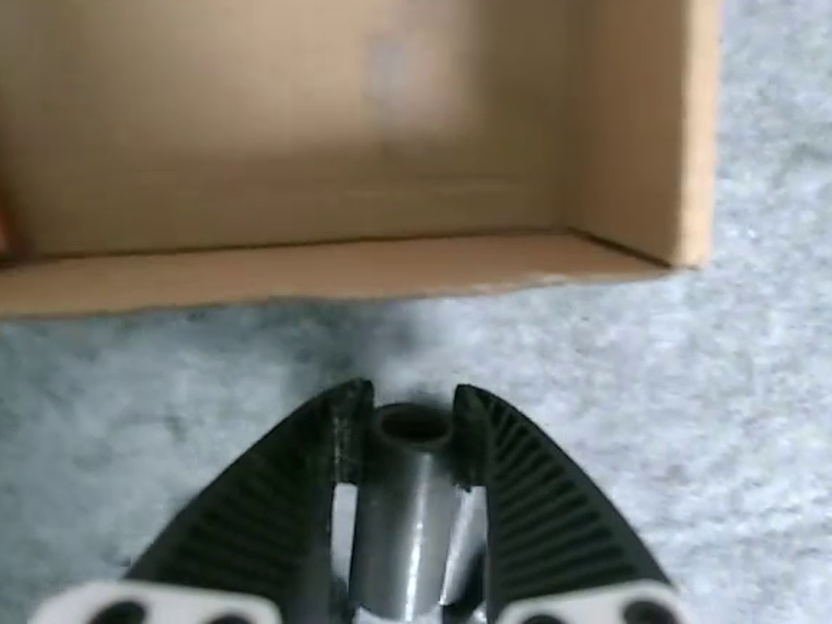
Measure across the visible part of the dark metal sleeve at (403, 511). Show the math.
Actual size ≈ 1.8 cm
Edges: (357, 505), (453, 518)
Size in the image = sqrt((453 - 357)^2 + (518 - 505)^2) = 97 px
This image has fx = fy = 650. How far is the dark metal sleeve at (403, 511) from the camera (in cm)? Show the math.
Distance = focal length * actual size / size in the image = 650 * 1.8 / 97 = 12.1 cm
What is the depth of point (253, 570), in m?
0.08
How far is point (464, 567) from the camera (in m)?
0.13
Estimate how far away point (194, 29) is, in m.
0.12
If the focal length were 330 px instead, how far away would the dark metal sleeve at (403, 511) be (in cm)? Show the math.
Distance = focal length * actual size / size in the image = 330 * 1.8 / 97 = 6.1 cm
